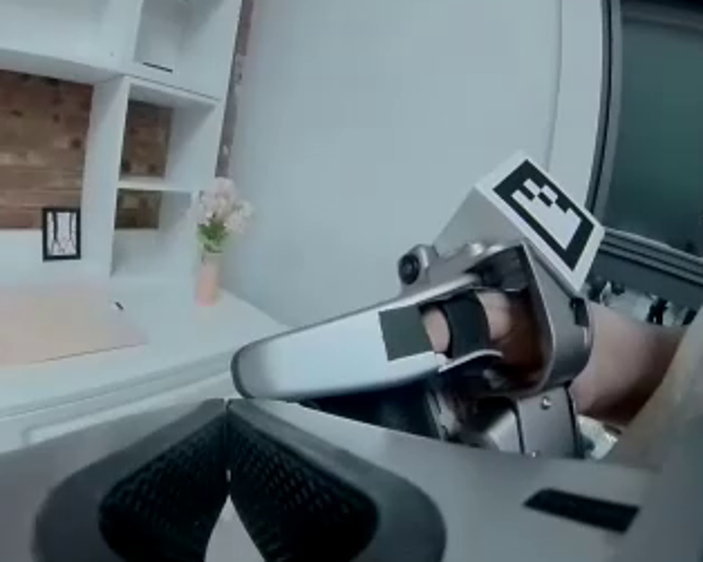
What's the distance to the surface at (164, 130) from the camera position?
895 millimeters
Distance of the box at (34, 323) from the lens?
425 millimeters
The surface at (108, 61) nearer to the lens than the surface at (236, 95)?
Yes
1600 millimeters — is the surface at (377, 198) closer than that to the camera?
Yes
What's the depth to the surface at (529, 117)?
759 millimeters
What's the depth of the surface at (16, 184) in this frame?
583 millimeters
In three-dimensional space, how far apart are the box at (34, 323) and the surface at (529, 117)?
1137 millimeters
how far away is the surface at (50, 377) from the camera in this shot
350 millimeters
